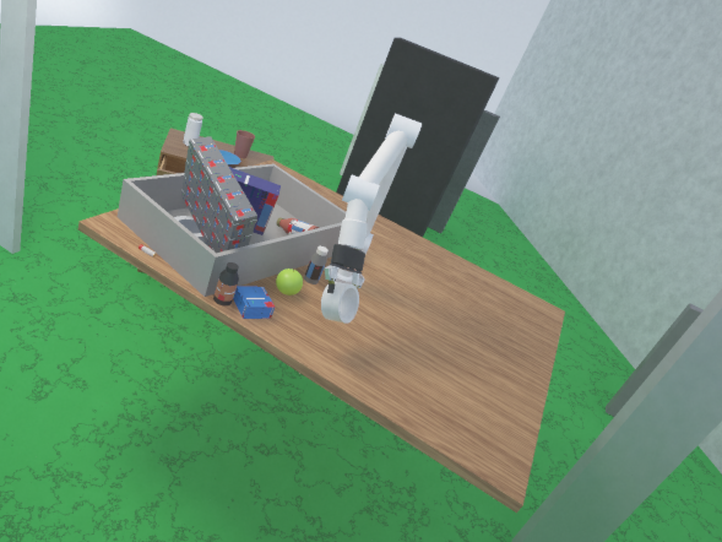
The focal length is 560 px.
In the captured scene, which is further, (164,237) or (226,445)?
(226,445)

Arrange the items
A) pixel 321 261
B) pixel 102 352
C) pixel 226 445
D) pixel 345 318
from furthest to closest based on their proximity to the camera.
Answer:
pixel 102 352 → pixel 226 445 → pixel 321 261 → pixel 345 318

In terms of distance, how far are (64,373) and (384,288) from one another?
1.257 m

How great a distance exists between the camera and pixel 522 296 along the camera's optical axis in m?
2.045

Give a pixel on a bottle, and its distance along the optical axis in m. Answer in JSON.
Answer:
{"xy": [316, 266], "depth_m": 1.570}

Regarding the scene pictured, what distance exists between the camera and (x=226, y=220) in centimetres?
134.0

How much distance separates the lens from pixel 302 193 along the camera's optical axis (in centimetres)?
187.8

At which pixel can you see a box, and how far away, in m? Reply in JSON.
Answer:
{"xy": [216, 198], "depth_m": 1.357}

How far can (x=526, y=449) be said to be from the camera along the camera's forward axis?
1.341 metres

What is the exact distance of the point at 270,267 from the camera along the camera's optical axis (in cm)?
152.7

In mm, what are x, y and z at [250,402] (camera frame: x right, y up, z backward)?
(-447, -535, -2250)

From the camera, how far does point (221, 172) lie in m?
1.377

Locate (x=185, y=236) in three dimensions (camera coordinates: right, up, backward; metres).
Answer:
(-0.435, 0.087, -1.356)

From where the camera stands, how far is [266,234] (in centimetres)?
174.0

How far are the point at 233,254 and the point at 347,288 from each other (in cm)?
29.9

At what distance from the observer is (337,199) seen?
2.195 metres

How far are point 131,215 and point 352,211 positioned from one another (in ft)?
2.045

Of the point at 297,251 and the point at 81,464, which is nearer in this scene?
the point at 297,251

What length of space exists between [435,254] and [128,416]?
4.141 feet
